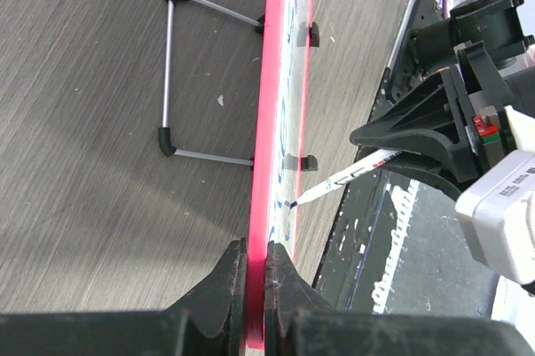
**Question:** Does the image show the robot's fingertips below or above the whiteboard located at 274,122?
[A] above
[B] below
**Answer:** B

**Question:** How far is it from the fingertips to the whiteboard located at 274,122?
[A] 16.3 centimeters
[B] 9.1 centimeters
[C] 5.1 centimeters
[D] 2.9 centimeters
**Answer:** C

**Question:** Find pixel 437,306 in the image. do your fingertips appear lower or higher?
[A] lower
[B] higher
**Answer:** B

